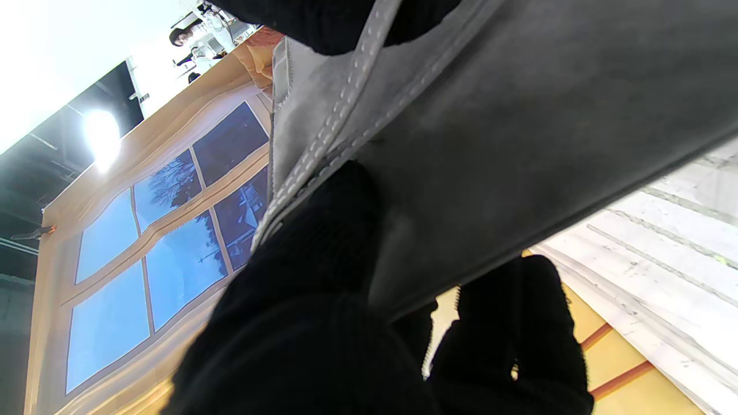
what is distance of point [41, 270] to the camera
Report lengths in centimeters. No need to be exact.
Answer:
89 cm
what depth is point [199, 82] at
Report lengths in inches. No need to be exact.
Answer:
43 in
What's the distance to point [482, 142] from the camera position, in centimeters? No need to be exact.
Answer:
11 cm
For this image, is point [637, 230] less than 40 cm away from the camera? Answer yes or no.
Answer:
yes
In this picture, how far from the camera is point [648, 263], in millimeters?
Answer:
294 mm
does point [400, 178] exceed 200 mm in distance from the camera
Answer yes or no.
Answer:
no
